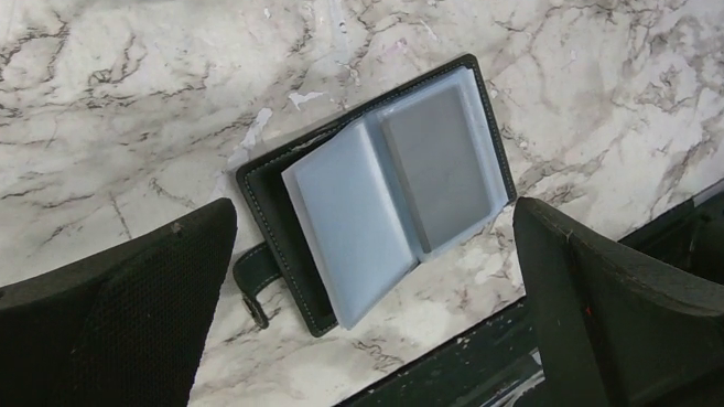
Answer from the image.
**How far forward until the jaws are level with the card holder at (278, 258)?
a: 140 millimeters
b: 14 millimeters
c: 30 millimeters
d: 65 millimeters**
c

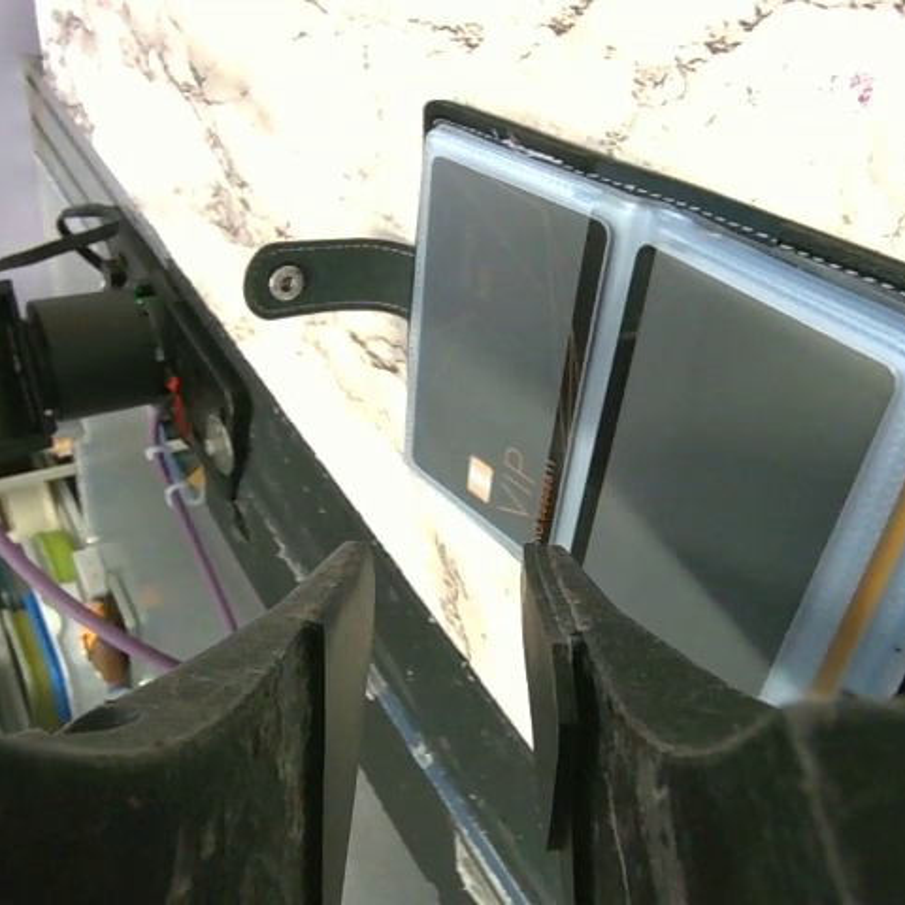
**How far forward until the jaws are level with the dark grey card at (511, 249)?
a: 14 millimeters
b: 23 millimeters
c: 65 millimeters
d: 39 millimeters**
c

